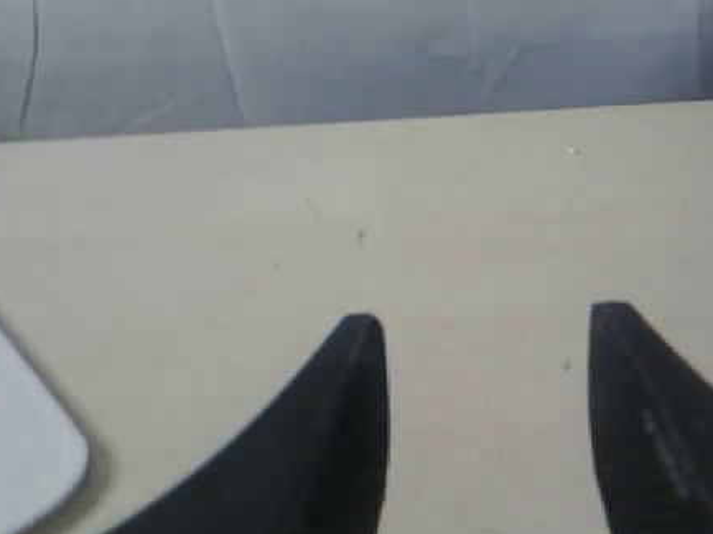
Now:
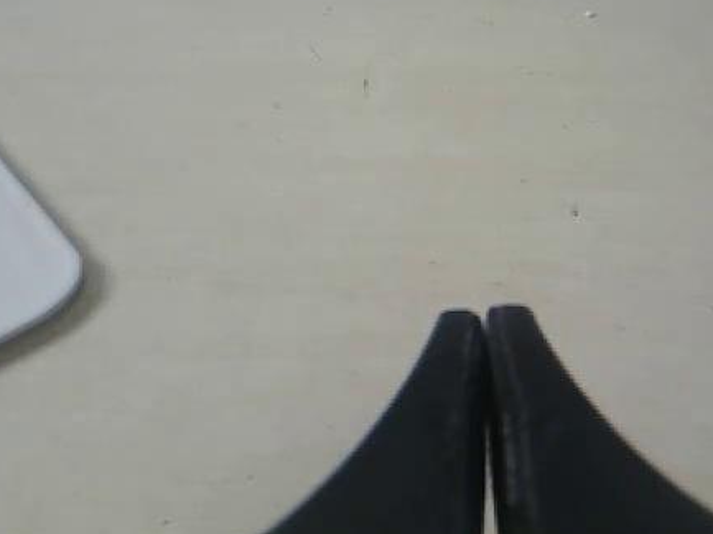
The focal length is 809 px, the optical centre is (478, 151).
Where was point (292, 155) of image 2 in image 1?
[290, 317]
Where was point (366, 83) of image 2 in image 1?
[361, 234]
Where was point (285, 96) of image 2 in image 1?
[283, 253]
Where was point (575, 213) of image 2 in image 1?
[567, 367]
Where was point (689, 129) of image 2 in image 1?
[673, 271]
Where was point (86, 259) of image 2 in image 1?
[92, 443]
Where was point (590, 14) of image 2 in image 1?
[574, 150]
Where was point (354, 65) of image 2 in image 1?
[349, 215]
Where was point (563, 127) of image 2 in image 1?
[553, 274]
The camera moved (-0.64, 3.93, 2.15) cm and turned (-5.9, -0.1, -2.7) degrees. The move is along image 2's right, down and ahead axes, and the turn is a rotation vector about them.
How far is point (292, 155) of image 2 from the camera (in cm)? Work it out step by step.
Match in image 1: (290, 317)
Lens distortion: small
With the camera's turn undone = (290, 317) rotated by (5.9, 0.1, 2.7) degrees = (289, 223)
Parallax in y = 223 - 155 = 68 px
Pixels from centre = 223 - 151 = 72 px
Depth = (focal length · move down - pixels from centre · move ahead) / parallax = (809 · 3.93 - 72 · 2.15) / 68 = (3179.37 - 154.8) / 68 = 3024.57 / 68 = 44.5 cm
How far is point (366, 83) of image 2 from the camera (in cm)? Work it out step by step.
Match in image 1: (361, 234)
Lens distortion: small
With the camera's turn undone = (361, 234) rotated by (5.9, 0.1, 2.7) degrees = (361, 145)
Parallax in y = 145 - 83 = 62 px
Pixels from centre = 145 - 151 = -6 px
Depth = (focal length · move down - pixels from centre · move ahead) / parallax = (809 · 3.93 - (-6) · 2.15) / 62 = (3179.37 - (-12.9)) / 62 = 3192.27 / 62 = 51.5 cm
